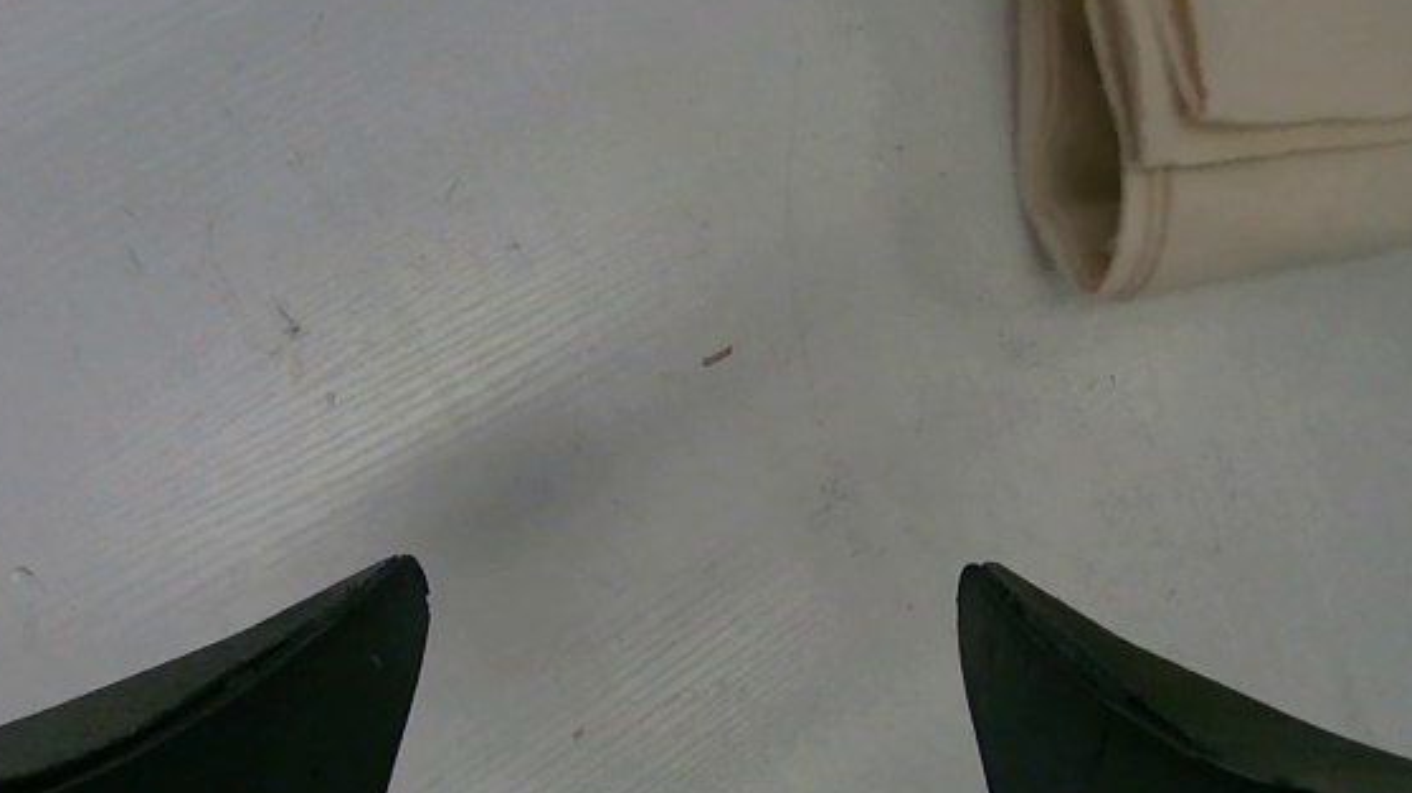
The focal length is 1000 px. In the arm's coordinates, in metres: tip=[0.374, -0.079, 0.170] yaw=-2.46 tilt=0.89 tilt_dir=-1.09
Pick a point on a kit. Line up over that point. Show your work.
Kit: at (1190, 102)
Going straight down, the gripper lands at: (599, 515)
Error right in the picture ≈ 0.156 m
Error up in the picture ≈ 0.116 m
Picture right, in the arm's axes = (cos(yaw), sin(yaw)) = (cos(-2.46), sin(-2.46)) = (-0.777, -0.630)
Picture up, in the arm's axes = (-sin(yaw), cos(yaw)) = (0.630, -0.777)
Move = error right · picture right + error up · picture up = 0.156 · (-0.777, -0.630) + 0.116 · (0.630, -0.777) = (-0.048, -0.188) m
Target = tip + move = (0.374, -0.079) + (-0.048, -0.188) = (0.326, -0.267) m
Distance to move = √((-0.048)² + (-0.188)²) = 0.194 m
Lined up already (within 0.02 m)? 0.194 ≥ 0.02, so no
